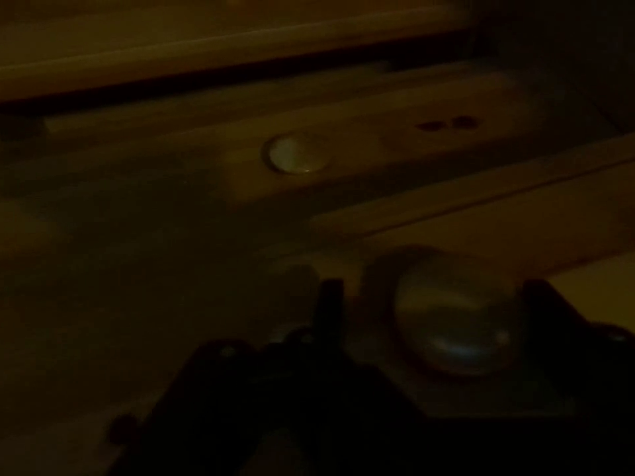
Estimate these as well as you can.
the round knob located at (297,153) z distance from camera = 366 millimetres
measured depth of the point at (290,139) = 374 millimetres
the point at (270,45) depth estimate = 451 millimetres
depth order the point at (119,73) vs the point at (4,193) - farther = The point at (119,73)
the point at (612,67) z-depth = 494 millimetres
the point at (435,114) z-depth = 418 millimetres
